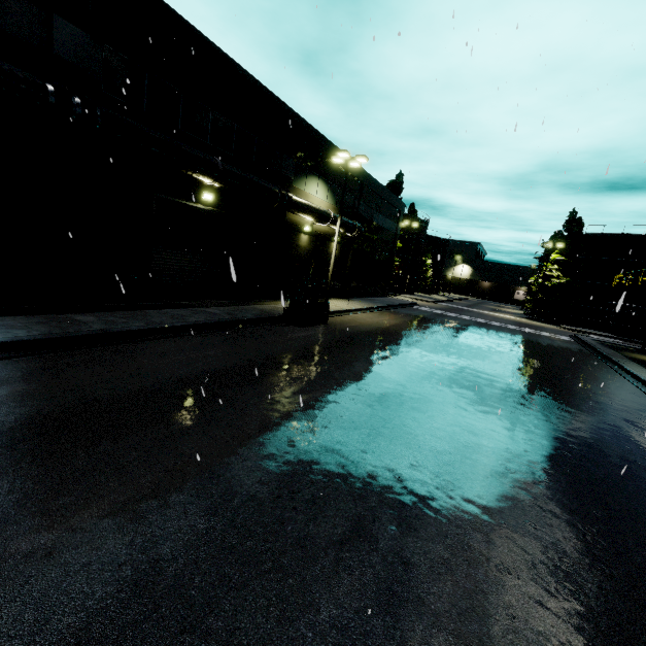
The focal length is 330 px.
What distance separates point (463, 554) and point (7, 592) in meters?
4.48

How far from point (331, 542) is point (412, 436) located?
10.9ft

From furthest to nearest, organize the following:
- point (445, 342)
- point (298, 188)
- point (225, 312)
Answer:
point (298, 188), point (445, 342), point (225, 312)

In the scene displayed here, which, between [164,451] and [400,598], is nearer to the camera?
[400,598]

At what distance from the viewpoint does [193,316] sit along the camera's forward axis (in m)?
12.7

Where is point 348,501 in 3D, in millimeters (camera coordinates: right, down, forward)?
(352, 2433, 4478)

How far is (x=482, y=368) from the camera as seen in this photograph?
43.4ft

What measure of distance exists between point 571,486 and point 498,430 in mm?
1917

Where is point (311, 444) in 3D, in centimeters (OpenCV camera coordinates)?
(-20, 211, 572)

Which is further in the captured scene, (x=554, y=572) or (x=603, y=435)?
(x=603, y=435)

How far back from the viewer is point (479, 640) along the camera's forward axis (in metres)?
2.97

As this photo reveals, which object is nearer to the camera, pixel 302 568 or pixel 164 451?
pixel 302 568

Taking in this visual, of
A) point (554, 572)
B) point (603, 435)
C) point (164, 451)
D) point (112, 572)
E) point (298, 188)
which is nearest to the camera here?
point (112, 572)

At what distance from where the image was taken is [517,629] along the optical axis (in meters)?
3.12

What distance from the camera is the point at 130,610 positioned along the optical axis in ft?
9.10

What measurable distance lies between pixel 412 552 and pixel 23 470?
15.9ft

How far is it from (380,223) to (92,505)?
33.8 metres

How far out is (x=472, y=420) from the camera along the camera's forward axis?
25.7 feet

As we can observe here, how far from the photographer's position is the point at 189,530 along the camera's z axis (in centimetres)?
364

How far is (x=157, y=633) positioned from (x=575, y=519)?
5.56 metres

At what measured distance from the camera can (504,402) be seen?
376 inches

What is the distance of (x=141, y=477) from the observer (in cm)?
431

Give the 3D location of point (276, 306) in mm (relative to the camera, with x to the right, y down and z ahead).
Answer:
(-2614, -929, 18623)
